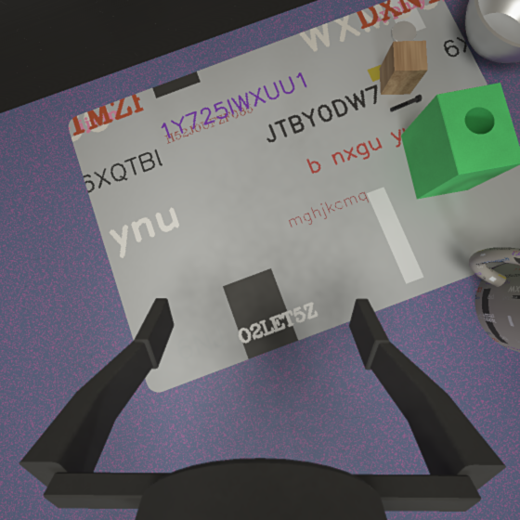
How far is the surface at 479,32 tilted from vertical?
Approximately 16 degrees

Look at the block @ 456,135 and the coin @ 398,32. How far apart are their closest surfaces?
Approximately 8.9 centimeters

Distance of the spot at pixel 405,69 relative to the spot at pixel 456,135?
Approximately 8.0 centimeters

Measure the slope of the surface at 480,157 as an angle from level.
Approximately 0 degrees

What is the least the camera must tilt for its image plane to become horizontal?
Approximately 6 degrees

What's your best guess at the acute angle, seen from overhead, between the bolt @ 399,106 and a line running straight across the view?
Approximately 23 degrees

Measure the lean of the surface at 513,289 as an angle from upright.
Approximately 1 degree

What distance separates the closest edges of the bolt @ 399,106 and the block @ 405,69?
Approximately 0.5 centimeters

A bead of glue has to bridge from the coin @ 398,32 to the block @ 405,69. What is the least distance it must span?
Approximately 2.4 centimeters

